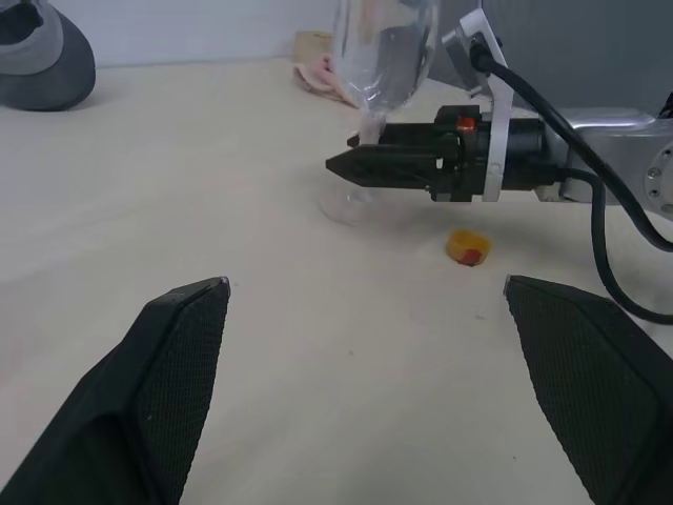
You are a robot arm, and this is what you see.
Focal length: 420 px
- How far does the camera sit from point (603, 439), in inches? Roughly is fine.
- About 3 inches from the camera.
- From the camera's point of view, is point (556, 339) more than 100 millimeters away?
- No
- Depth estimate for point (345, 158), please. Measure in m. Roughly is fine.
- Roughly 0.30 meters from the viewpoint.
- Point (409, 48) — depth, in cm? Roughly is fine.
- Roughly 25 centimeters from the viewpoint.
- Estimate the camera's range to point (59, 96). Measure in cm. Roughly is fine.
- About 42 centimeters.
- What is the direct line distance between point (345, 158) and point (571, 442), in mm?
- approx 251 millimeters
